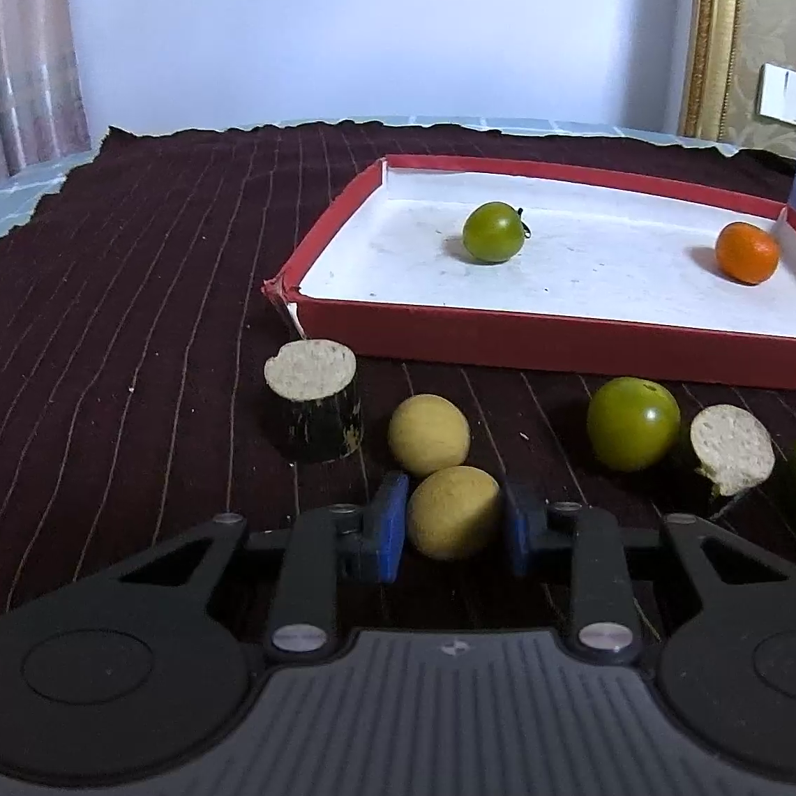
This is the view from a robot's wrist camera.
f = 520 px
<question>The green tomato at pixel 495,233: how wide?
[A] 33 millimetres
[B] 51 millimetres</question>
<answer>A</answer>
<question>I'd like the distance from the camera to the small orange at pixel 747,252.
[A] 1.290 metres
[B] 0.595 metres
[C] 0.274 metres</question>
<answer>C</answer>
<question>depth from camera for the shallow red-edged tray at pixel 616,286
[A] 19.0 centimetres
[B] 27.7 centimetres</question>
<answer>B</answer>
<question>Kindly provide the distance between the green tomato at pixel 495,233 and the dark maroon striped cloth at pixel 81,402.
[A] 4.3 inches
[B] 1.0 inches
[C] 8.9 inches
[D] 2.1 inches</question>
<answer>C</answer>
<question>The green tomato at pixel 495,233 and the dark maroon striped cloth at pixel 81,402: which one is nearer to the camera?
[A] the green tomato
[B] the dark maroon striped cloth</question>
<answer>B</answer>
